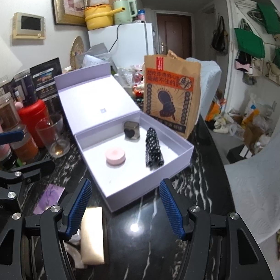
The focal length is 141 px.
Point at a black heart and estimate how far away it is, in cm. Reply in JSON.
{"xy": [131, 132], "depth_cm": 40.8}
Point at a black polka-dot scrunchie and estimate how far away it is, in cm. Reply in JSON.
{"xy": [153, 150], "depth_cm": 31.7}
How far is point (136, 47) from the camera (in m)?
0.90
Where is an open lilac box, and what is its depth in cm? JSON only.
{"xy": [183, 157], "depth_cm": 29.0}
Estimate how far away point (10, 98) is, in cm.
29.9
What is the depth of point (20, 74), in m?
0.30
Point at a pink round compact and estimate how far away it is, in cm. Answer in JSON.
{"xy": [115, 156], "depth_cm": 34.3}
